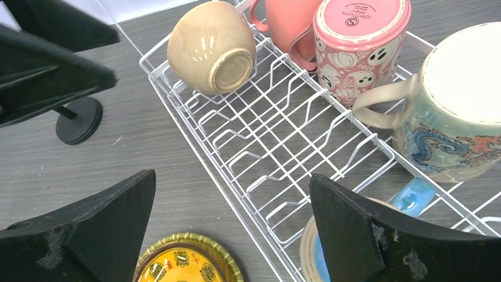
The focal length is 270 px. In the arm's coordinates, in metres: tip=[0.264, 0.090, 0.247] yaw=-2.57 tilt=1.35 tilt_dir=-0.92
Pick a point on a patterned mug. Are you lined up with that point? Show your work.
Patterned mug: pixel (359, 23)
Going straight down, the gripper lands at: (296, 238)
Error right in the image ≈ 0.099 m
Error up in the image ≈ 0.165 m
Image right, in the arm's axes = (cos(yaw), sin(yaw)) = (cos(-2.57), sin(-2.57)) = (-0.841, -0.541)
Image up, in the arm's axes = (-sin(yaw), cos(yaw)) = (0.541, -0.841)
Move = error right × image right + error up × image up = 0.099 × (-0.841, -0.541) + 0.165 × (0.541, -0.841) = (0.006, -0.192) m
Goal = tip + move = (0.264, 0.090) + (0.006, -0.192) = (0.270, -0.102) m
Distance to move = √(0.006² + (-0.192)²) = 0.192 m
Lined up (within 0.02 m)? 0.192 ≥ 0.02, so no
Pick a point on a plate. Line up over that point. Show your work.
Plate: pixel (187, 269)
Going straight down, the gripper lands at: (296, 238)
Error right in the image ≈ -0.135 m
Error up in the image ≈ -0.037 m
Image right, in the arm's axes = (cos(yaw), sin(yaw)) = (cos(-2.57), sin(-2.57)) = (-0.841, -0.541)
Image up, in the arm's axes = (-sin(yaw), cos(yaw)) = (0.541, -0.841)
Move = error right × image right + error up × image up = -0.135 × (-0.841, -0.541) + (-0.037) × (0.541, -0.841) = (0.094, 0.104) m
Goal = tip + move = (0.264, 0.090) + (0.094, 0.104) = (0.358, 0.194) m
Distance to move = √(0.094² + 0.104²) = 0.140 m
Lined up already (within 0.02 m)? 0.140 ≥ 0.02, so no
